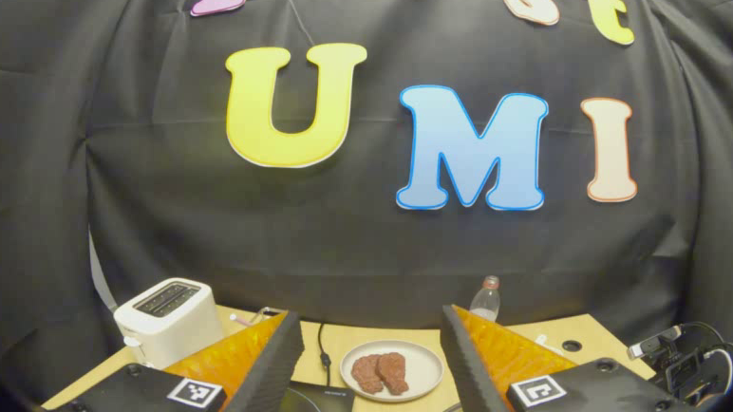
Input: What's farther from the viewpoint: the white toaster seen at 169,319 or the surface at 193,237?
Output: surface at 193,237
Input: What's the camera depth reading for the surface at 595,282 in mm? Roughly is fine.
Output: 655
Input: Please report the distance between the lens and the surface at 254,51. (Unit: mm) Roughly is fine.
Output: 611
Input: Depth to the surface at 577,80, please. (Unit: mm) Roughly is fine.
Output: 575
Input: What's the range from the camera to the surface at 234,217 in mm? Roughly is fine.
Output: 696
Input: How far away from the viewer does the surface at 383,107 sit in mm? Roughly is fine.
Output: 638
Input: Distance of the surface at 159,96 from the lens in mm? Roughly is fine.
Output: 631
